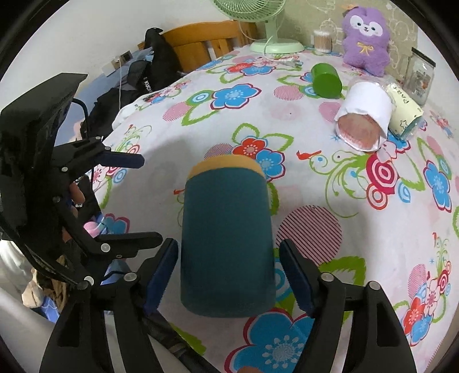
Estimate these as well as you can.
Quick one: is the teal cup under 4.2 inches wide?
yes
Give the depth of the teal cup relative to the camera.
approximately 3.8 inches
